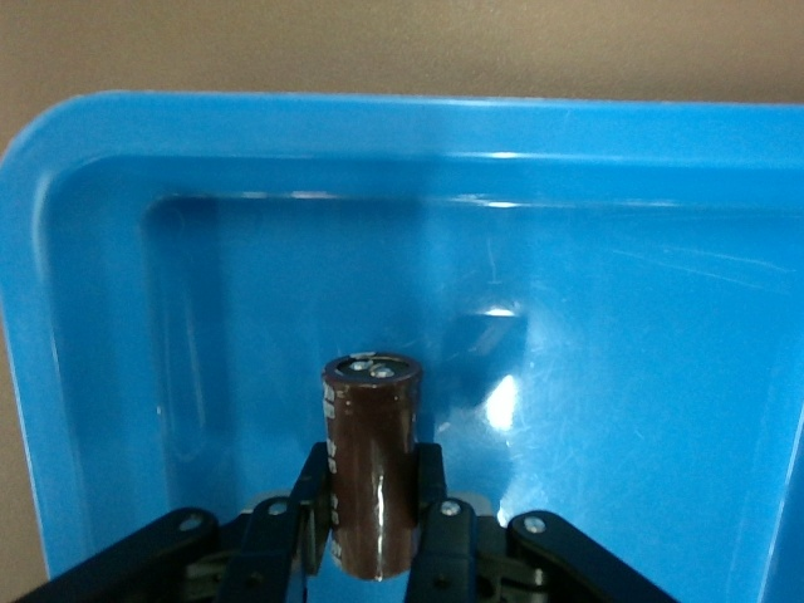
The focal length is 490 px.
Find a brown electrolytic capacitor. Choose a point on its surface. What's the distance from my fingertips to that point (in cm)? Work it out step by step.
Where the fingertips would meet: at (375, 491), depth ≈ 16.4 cm
Brown electrolytic capacitor: at (369, 388), depth ≈ 13.1 cm
Forward = object depth − fingertip depth = 13.1 − 16.4 = -3.3 cm
Right of the fingertips ≈ 0.1 cm
Down from the fingertips ≈ -4.0 cm
Distance = √(forward² + right² + down²) = √((-3.3)² + 0.1² + (-4.0)²) = 5.2 cm
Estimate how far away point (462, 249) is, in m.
0.149
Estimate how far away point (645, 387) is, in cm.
15.9
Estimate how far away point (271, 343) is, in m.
0.156
